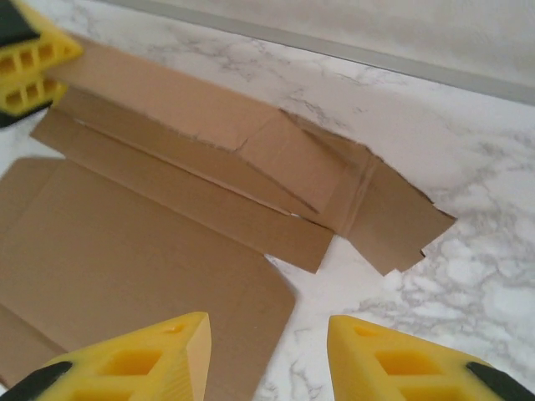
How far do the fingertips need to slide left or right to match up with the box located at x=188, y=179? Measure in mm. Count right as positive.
-89
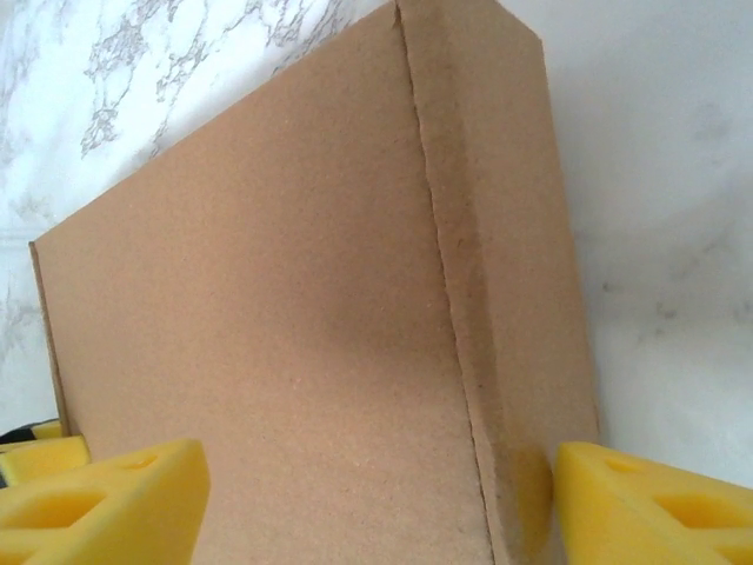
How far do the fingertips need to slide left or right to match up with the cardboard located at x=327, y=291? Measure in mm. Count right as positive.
-12
